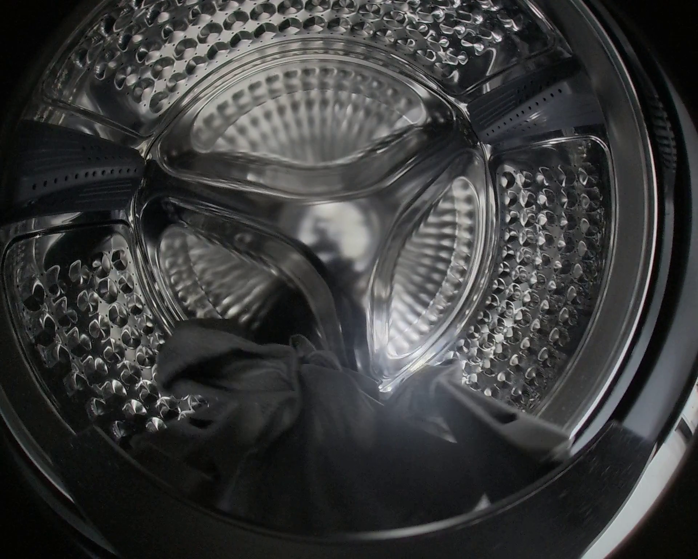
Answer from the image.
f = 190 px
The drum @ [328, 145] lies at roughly 16.6 cm from the camera.
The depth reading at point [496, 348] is 19.6 cm.
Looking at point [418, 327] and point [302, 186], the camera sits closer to point [302, 186].
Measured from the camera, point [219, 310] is 21.1 cm away.
